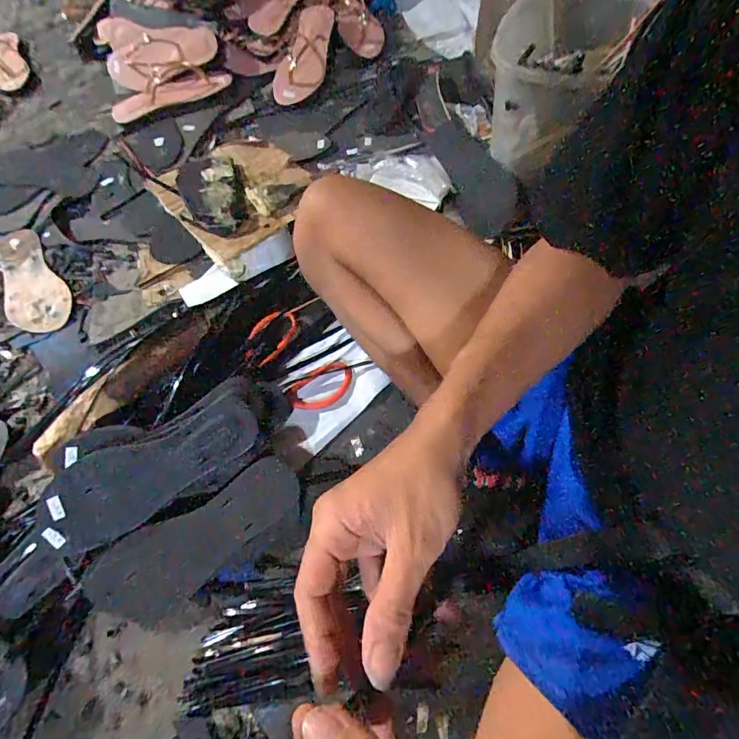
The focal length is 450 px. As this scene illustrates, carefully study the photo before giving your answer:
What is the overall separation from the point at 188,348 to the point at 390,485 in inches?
17.46

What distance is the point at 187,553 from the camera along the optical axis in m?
0.527

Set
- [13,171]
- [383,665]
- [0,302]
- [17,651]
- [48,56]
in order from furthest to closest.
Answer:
[48,56] > [13,171] > [0,302] > [17,651] > [383,665]

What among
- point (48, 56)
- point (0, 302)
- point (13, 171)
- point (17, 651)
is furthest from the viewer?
point (48, 56)

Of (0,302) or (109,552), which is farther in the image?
(0,302)

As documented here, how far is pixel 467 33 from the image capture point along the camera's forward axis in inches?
38.33

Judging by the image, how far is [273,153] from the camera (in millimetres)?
687

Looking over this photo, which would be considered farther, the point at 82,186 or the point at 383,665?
the point at 82,186

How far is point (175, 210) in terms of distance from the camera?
2.064ft

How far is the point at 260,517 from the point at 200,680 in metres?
0.165

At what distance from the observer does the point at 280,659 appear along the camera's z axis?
18.70 inches

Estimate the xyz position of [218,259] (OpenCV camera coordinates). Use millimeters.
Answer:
(-207, -152, 599)

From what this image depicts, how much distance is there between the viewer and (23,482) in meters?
0.568

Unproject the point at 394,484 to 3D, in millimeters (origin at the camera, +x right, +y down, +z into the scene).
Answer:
(14, 65, 261)

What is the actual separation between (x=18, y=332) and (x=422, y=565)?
71.3cm

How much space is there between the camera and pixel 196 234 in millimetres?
596

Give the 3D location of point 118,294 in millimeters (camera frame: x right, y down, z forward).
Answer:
(-386, -117, 676)

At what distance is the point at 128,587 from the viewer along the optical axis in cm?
51.3

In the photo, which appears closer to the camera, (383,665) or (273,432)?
(383,665)

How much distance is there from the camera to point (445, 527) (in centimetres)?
25.0

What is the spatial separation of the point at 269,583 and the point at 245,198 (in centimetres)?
49.6

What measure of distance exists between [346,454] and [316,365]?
0.422 feet

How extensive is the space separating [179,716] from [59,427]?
346mm
